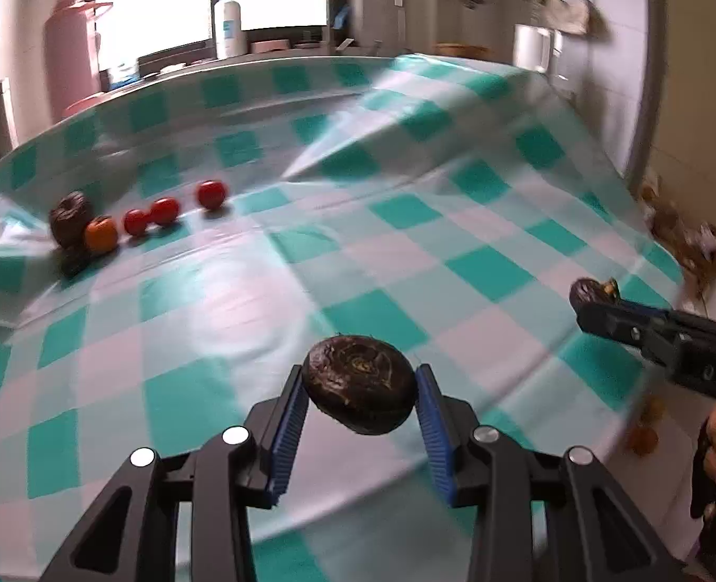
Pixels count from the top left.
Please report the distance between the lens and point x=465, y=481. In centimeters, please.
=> 6.1 centimeters
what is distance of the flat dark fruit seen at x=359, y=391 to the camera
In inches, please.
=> 3.9 inches
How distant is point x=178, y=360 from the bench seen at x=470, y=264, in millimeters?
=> 219 millimeters
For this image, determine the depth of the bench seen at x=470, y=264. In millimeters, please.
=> 243 millimeters
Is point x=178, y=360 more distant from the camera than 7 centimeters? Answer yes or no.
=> Yes
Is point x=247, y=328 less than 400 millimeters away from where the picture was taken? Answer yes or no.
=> Yes
